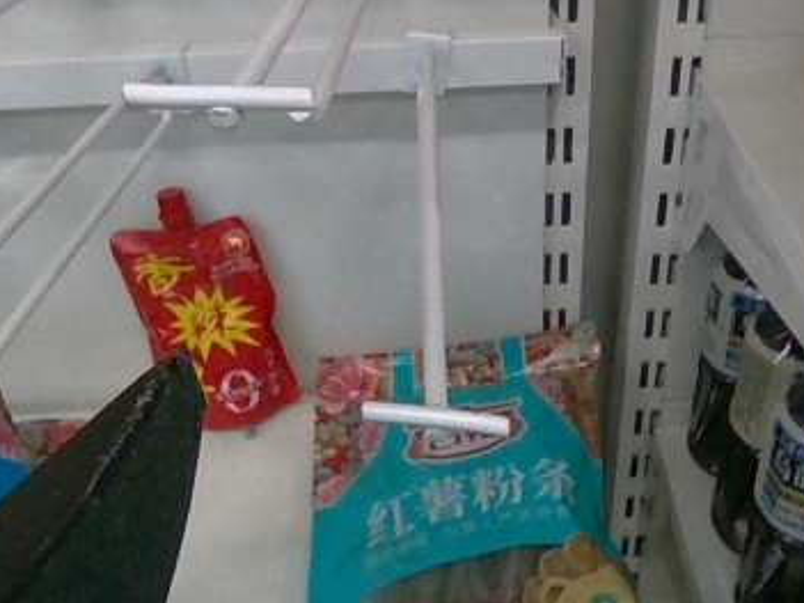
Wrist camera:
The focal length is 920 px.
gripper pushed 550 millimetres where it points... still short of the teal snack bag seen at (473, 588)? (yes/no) no
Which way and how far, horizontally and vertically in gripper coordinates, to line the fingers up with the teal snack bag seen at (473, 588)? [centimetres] 1.8 centimetres left, 35.2 centimetres down
